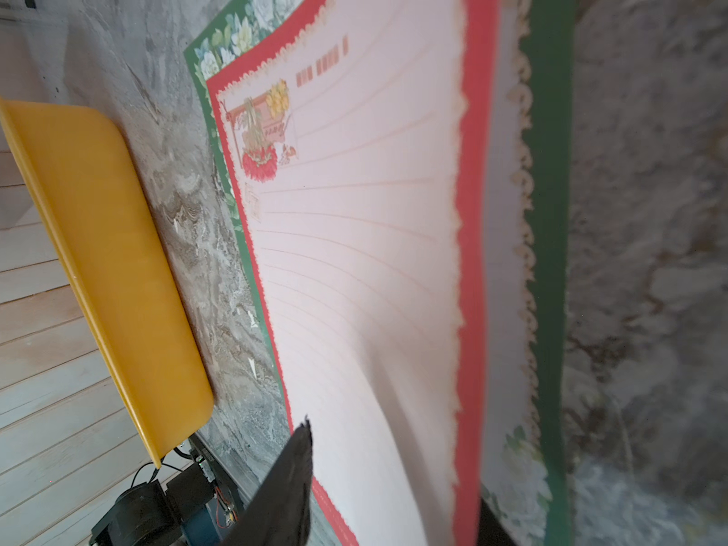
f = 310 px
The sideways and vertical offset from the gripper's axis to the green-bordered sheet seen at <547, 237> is forty-two millimetres right and sixty-two millimetres up.
